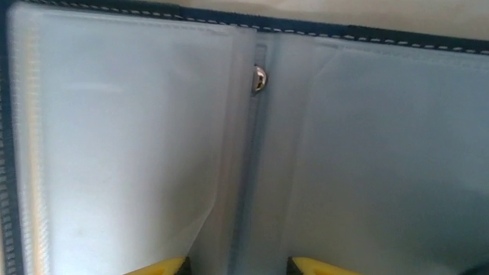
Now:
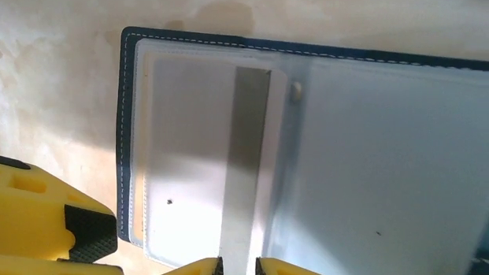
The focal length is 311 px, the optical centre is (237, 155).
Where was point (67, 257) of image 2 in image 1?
out of view
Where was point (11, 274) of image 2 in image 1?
out of view
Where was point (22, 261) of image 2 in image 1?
out of view
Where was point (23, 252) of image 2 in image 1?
out of view
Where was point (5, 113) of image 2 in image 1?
out of view
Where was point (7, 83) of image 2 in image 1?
out of view
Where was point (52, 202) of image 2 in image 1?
out of view
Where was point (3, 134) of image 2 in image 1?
out of view
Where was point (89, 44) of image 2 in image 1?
out of view
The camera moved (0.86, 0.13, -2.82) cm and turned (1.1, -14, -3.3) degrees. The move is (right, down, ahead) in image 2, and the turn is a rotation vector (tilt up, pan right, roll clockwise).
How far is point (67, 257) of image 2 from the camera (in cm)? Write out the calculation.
Match in image 1: out of view, so can't triangulate
Estimated depth ≈ 9.8 cm
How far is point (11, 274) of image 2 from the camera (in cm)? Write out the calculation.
Match in image 1: out of view, so can't triangulate
Estimated depth ≈ 6.1 cm
